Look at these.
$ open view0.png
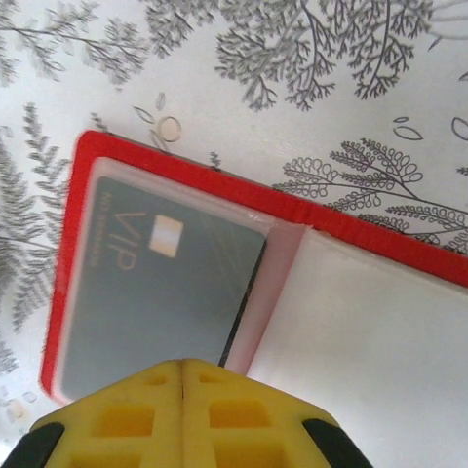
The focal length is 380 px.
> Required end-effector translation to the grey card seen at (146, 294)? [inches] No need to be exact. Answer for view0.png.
Left: 0 inches, up: 0 inches, forward: 1 inch.
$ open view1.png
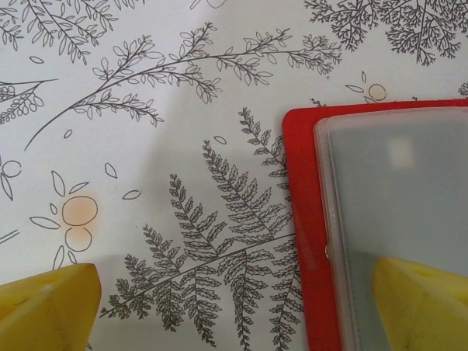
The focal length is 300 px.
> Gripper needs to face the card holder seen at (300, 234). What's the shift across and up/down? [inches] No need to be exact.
Right: 1 inch, up: 0 inches.
